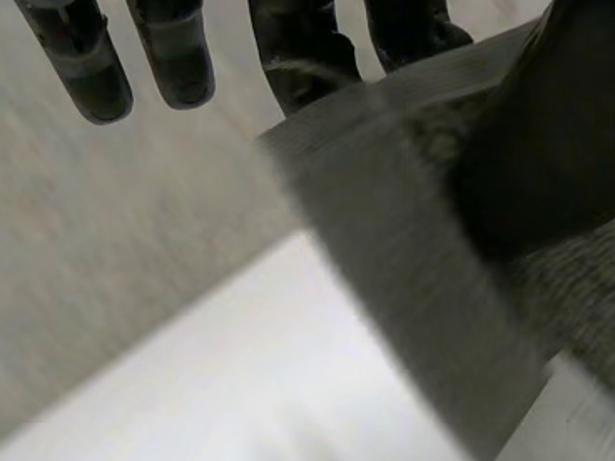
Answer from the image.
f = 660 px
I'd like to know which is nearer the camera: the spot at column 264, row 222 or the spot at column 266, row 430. the spot at column 266, row 430
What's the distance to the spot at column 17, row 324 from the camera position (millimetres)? about 635 millimeters
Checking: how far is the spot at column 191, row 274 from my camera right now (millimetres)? about 673 millimeters
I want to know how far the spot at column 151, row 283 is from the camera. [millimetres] about 664 millimeters
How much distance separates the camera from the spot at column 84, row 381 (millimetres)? about 662 millimeters
